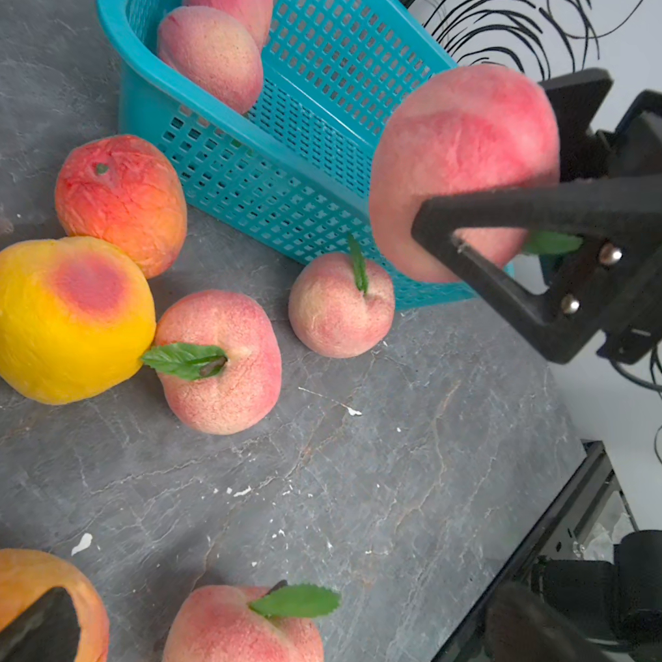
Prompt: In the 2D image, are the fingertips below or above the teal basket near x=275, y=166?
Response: In the 2D image, the fingertips are below the teal basket near x=275, y=166.

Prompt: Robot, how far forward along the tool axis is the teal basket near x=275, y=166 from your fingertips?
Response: 8.8 in or so.

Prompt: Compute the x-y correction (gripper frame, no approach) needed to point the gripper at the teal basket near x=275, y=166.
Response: Go 0.2 in to the left and 2.6 in up.

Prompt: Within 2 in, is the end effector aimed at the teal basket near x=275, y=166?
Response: No

